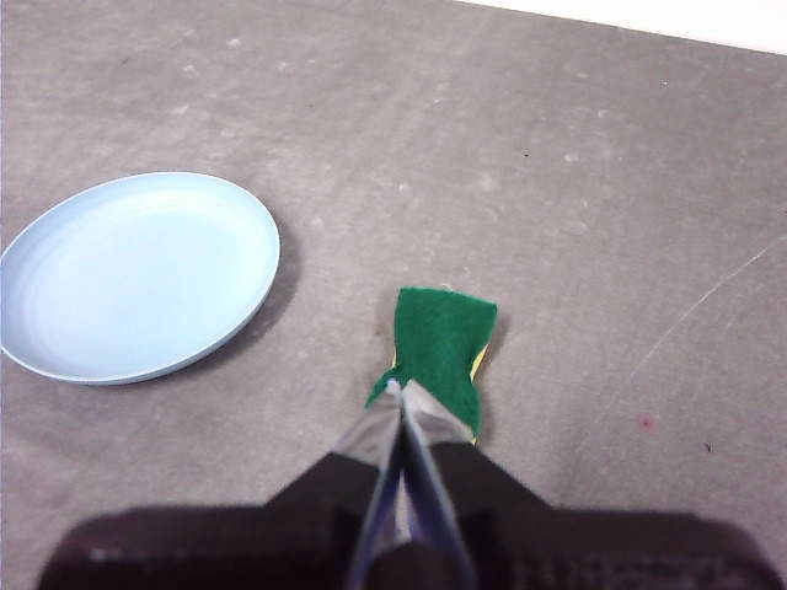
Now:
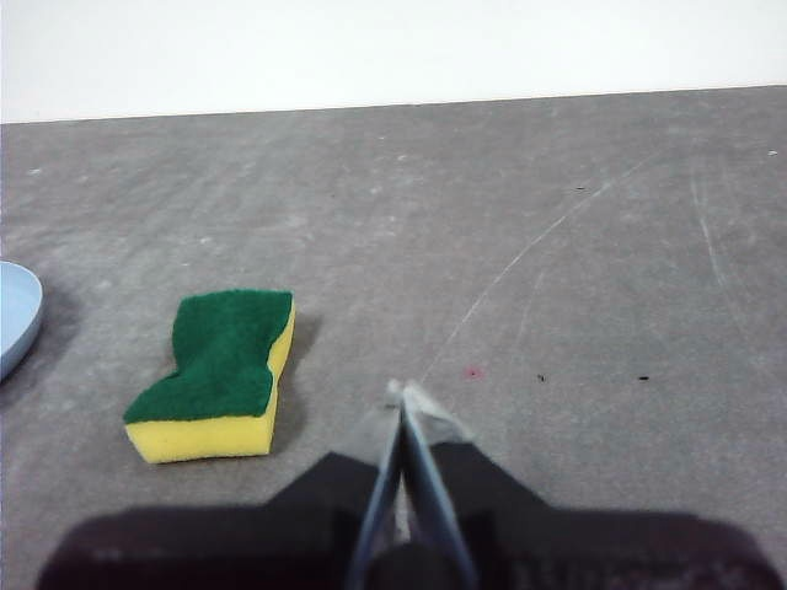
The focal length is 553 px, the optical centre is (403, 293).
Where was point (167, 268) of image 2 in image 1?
[371, 215]
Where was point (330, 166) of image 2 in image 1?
[525, 109]
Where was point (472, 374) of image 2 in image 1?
[646, 425]
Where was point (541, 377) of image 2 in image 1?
[708, 447]
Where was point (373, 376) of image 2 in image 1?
[555, 400]
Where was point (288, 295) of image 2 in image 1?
[493, 308]
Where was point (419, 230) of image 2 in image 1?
[612, 229]
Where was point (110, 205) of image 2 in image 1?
[311, 114]
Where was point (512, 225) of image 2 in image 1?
[709, 248]
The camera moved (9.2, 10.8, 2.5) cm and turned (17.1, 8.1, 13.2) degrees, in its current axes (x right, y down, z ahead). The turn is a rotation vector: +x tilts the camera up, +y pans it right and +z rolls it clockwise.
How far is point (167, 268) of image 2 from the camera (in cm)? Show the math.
Same point in image 1: (371, 215)
Lens distortion: small
Without the rotation = (371, 215) rotated by (-17.1, -8.1, -13.2) degrees = (293, 399)
Parallax in y = 399 − 268 = 131 px
Pixels from centre = 399 − 293 = 106 px
Depth = (focal length × move down − pixels from centre × move ahead) ÷ parallax = (553 × 10.8 − 106 × 2.5) ÷ 131 = (5972.4 − 265) ÷ 131 = 5707.4 ÷ 131 = 43.6 cm
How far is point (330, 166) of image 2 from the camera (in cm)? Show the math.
Same point in image 1: (525, 109)
Lens distortion: small
Without the rotation = (525, 109) rotated by (-17.1, -8.1, -13.2) degrees = (417, 268)
Parallax in y = 268 − 166 = 102 px
Pixels from centre = 268 − 293 = -25 px
Depth = (focal length × move down − pixels from centre × move ahead) ÷ parallax = (553 × 10.8 − (-25) × 2.5) ÷ 102 = (5972.4 − (-62.5)) ÷ 102 = 6034.9 ÷ 102 = 59.2 cm
